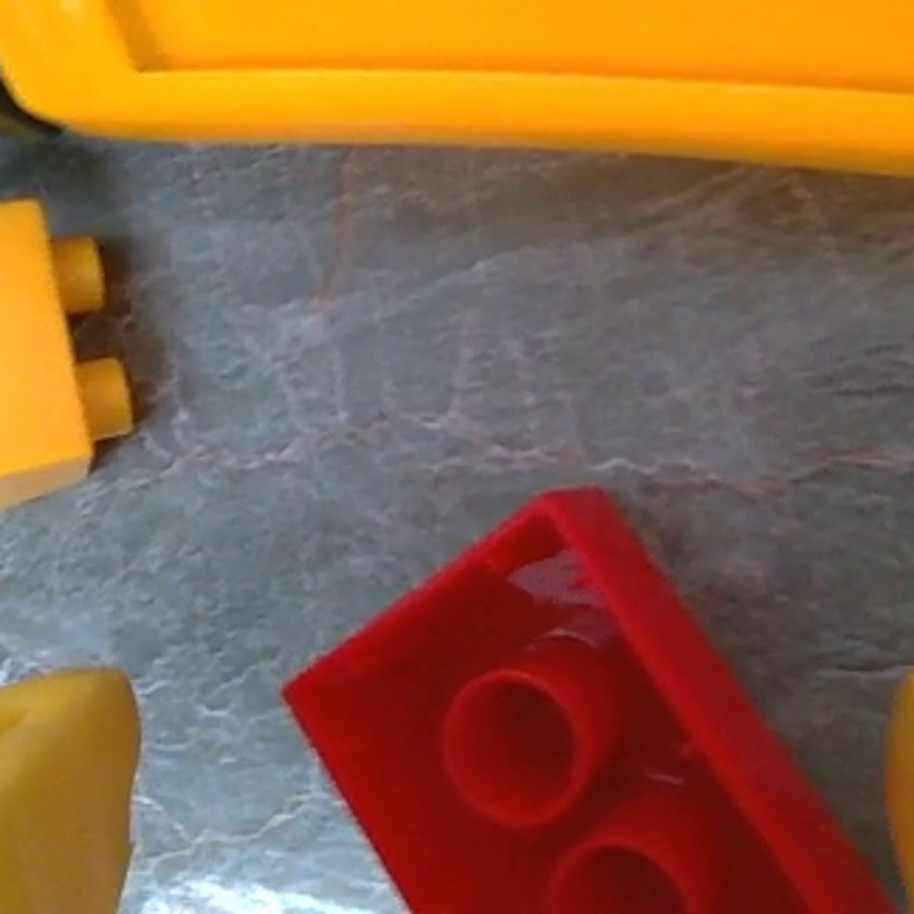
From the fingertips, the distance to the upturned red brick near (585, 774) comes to 7 mm.
